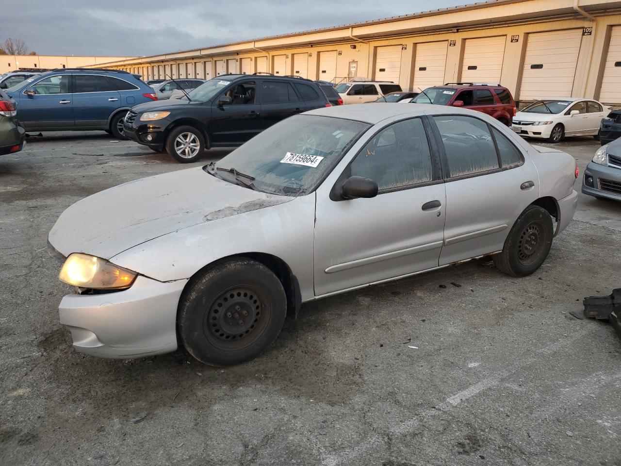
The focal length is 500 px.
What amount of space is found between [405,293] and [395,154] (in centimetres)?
124

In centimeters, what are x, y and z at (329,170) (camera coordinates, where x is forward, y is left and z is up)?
(341, -13, 43)

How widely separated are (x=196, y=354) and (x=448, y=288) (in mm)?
2379

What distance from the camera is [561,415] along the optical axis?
271 centimetres

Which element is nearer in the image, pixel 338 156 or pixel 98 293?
pixel 98 293

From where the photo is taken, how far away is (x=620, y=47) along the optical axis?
1827cm

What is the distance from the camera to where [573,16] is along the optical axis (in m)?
19.2

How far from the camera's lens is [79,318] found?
106 inches

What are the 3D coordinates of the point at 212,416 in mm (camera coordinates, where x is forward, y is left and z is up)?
(2660, 518, -971)

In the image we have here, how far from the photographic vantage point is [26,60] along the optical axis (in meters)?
76.0

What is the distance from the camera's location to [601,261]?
5160 millimetres

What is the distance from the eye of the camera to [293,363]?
3189 mm

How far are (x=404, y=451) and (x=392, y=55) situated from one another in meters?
27.3

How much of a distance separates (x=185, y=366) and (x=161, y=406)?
0.40 m

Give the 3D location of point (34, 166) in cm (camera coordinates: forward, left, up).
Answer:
(970, 534, 129)

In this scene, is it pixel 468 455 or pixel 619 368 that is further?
pixel 619 368

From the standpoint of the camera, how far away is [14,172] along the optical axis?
9039mm

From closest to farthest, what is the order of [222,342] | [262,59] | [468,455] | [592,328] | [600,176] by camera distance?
[468,455]
[222,342]
[592,328]
[600,176]
[262,59]

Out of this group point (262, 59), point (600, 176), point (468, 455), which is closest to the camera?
point (468, 455)

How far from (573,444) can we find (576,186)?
776cm

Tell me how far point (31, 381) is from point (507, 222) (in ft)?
12.1

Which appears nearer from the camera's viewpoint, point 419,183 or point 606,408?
point 606,408

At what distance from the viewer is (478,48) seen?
22844 mm
